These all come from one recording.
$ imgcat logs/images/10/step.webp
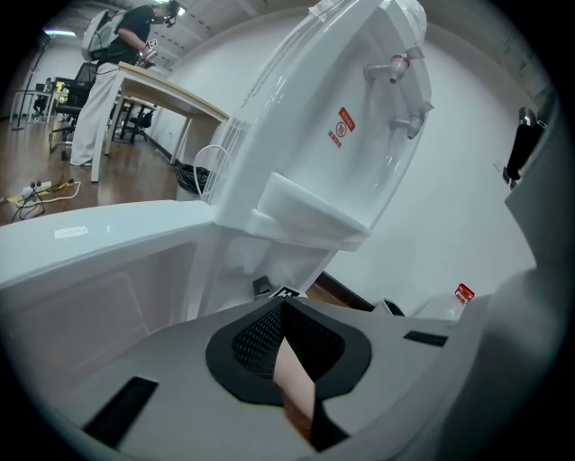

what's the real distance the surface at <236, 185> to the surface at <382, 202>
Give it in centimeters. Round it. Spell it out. Twenty-seven centimetres.
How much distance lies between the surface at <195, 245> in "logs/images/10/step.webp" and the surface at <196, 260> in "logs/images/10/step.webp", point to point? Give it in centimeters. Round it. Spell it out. Three centimetres.
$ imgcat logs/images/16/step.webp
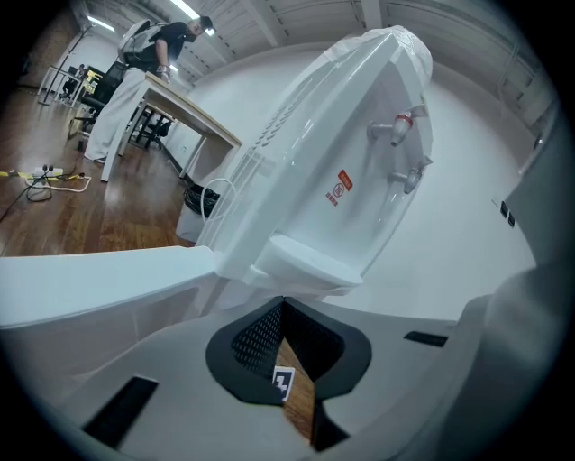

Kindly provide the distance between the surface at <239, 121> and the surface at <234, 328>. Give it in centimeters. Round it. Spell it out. One hundred seventy-seven centimetres.
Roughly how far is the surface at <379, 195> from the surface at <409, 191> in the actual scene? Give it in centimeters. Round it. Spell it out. Six centimetres.
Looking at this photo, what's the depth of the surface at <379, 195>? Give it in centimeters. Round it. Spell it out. Twenty-one centimetres.
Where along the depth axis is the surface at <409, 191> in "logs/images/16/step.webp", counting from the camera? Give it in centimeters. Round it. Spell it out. Nineteen centimetres.
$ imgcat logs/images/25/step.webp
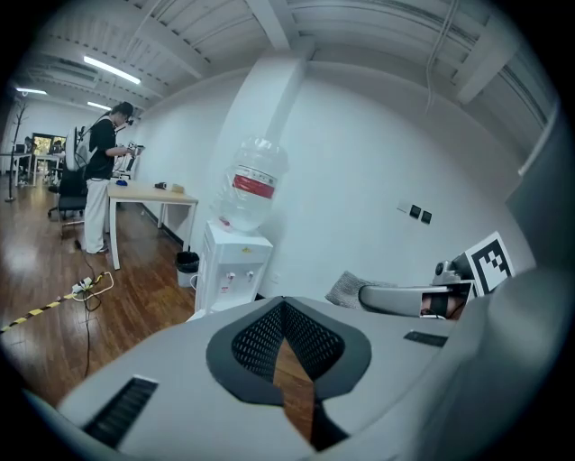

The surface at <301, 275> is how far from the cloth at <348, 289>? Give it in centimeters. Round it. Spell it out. One hundred nine centimetres.
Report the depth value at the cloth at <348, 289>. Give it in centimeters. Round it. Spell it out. Seventeen centimetres.
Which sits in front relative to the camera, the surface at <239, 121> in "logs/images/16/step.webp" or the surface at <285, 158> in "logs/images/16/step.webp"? The surface at <285, 158> in "logs/images/16/step.webp".
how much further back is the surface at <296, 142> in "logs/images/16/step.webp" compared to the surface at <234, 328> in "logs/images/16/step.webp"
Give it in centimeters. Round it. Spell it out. Four centimetres.
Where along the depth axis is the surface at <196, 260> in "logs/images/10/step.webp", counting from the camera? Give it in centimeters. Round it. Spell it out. Twelve centimetres.
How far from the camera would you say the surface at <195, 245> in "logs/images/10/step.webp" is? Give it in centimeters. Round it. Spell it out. Eleven centimetres.
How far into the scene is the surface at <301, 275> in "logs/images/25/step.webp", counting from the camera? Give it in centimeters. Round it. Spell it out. One hundred twenty centimetres.
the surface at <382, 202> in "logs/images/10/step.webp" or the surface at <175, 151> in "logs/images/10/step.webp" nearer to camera The surface at <382, 202> in "logs/images/10/step.webp".
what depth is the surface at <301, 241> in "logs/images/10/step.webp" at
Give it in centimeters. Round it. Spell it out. Sixteen centimetres.
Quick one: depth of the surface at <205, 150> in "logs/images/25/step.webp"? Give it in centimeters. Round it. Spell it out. One hundred forty-two centimetres.
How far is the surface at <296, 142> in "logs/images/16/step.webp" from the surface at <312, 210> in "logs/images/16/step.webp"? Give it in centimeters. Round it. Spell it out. Eight centimetres.
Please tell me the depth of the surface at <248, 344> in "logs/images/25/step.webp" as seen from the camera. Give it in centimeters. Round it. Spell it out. Six centimetres.
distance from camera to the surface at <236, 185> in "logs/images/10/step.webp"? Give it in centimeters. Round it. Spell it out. Ten centimetres.
